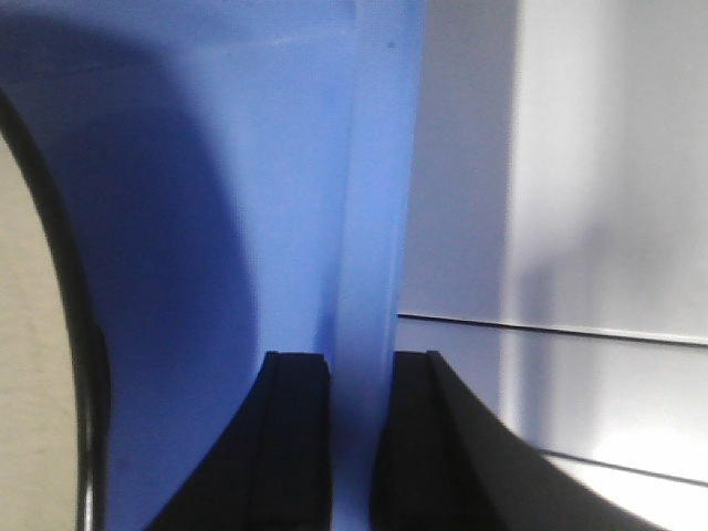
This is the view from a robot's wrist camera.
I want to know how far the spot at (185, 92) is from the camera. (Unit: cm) 20.9
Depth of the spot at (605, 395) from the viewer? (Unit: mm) 196
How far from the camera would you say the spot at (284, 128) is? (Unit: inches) 7.5
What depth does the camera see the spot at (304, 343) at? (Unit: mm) 186
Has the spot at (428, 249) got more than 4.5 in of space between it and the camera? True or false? True.
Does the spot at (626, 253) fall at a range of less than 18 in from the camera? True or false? True.
